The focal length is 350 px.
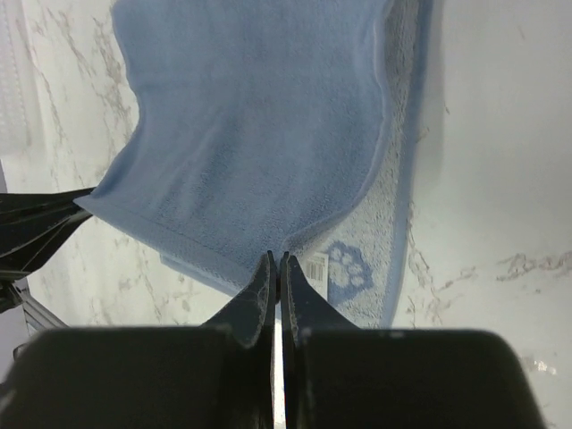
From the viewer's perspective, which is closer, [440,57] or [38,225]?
[440,57]

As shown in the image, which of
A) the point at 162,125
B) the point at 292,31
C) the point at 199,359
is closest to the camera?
the point at 199,359

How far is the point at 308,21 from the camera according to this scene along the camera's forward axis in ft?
0.675

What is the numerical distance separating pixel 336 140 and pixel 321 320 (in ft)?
0.473

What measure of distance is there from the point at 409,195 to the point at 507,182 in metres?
0.048

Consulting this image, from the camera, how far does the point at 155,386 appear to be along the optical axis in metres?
0.031

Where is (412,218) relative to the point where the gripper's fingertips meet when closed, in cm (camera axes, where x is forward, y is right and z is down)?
(5.3, 7.6, -1.9)

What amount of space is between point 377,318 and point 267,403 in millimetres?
181

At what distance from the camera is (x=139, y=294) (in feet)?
1.380

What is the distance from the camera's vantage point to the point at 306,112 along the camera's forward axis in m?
0.219

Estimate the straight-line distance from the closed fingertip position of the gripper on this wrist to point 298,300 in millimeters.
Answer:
55

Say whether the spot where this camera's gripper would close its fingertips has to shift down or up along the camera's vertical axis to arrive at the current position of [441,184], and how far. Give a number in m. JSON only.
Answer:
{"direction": "up", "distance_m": 0.037}

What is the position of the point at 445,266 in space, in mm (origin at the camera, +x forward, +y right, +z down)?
(196, 91, 29)

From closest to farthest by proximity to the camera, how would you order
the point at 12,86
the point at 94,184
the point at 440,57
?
1. the point at 440,57
2. the point at 94,184
3. the point at 12,86

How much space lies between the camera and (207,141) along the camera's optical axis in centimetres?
25.5

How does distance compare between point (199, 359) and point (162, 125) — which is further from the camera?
point (162, 125)

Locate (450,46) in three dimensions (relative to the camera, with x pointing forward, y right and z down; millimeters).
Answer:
(171, 82, -84)

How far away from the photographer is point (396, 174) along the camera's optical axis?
0.661 ft

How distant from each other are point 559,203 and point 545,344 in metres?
0.073

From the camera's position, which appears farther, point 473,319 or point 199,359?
point 473,319

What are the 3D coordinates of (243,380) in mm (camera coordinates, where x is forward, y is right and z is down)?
(49, -6, 23)

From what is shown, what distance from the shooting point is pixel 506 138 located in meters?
0.166

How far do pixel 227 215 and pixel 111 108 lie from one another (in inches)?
9.56

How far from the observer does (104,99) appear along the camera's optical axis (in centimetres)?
37.0

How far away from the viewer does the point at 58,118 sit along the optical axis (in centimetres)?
44.6

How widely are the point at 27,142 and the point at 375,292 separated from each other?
0.562 m

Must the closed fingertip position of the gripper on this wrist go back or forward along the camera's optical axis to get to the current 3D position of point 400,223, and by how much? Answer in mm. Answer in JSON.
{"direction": "forward", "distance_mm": 58}
